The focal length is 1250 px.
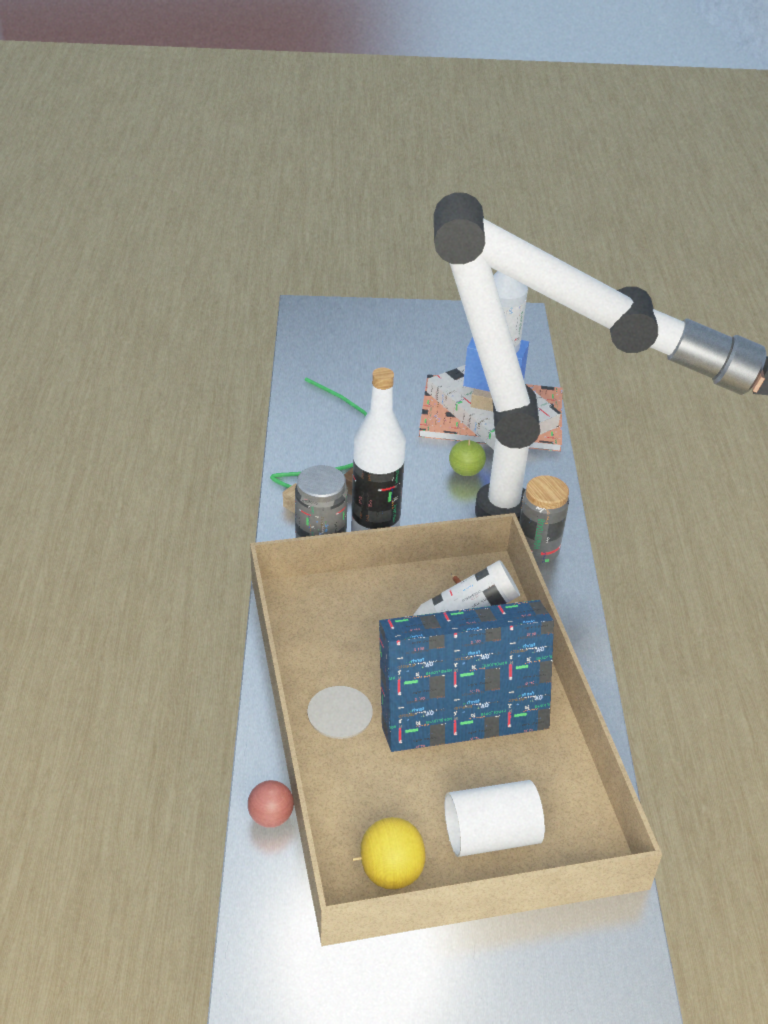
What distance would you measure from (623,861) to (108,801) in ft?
5.01

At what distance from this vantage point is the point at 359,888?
1475 mm

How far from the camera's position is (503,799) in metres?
1.47

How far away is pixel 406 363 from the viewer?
2288 mm

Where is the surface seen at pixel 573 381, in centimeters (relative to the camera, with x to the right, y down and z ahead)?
(59.3, -40.8, 390.3)

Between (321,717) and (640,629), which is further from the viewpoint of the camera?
(640,629)

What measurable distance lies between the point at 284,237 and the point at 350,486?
268.7 cm

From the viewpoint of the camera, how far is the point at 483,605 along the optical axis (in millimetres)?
1692

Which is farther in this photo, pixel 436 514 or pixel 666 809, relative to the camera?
pixel 666 809

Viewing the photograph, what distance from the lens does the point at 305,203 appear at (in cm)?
468.8

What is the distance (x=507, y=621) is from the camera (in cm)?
157.6

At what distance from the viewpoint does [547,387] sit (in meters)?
2.23

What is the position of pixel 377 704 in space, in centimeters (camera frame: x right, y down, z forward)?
(-0.9, 26.0, 168.4)

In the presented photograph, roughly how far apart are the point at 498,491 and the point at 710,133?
3909 millimetres

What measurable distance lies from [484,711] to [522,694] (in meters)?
0.05

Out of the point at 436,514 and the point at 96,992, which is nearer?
the point at 436,514

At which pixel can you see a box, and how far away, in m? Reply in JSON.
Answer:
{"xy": [465, 674], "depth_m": 1.580}

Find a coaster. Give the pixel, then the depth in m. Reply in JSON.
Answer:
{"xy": [340, 712], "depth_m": 1.666}

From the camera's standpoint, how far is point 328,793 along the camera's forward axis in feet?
5.16
